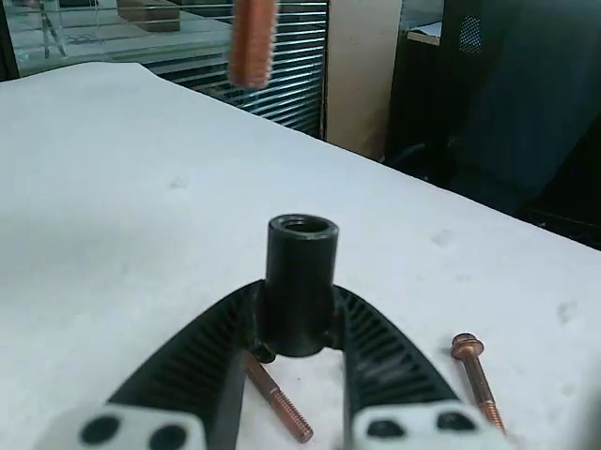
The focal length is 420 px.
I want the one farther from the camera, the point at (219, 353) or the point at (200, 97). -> The point at (200, 97).
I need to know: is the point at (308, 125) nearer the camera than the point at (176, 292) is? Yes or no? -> No.
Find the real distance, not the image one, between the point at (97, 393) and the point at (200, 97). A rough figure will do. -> 47 centimetres.
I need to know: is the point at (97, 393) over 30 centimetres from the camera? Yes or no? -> No.
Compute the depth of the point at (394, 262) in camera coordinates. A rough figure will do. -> 34 centimetres.
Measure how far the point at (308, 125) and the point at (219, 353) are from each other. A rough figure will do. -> 117 centimetres.
